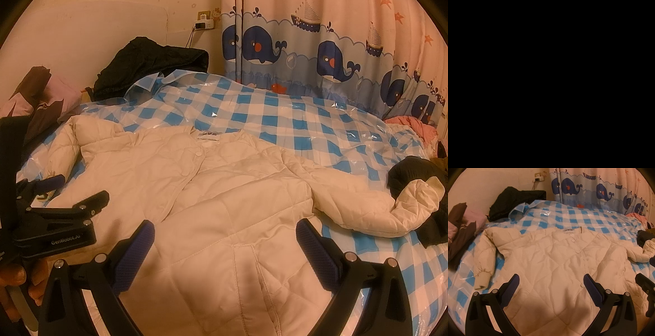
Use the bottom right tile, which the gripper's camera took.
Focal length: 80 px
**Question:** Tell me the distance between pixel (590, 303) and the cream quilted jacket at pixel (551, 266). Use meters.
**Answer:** roughly 0.14 m

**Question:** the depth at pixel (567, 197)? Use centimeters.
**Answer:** Close to 78 cm.

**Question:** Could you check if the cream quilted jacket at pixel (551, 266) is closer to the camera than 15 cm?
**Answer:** No

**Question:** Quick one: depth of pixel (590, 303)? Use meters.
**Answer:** Looks like 0.13 m.

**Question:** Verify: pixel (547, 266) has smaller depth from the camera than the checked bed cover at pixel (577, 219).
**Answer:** Yes

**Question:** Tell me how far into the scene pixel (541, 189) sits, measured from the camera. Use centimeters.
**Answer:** It's about 85 cm away.

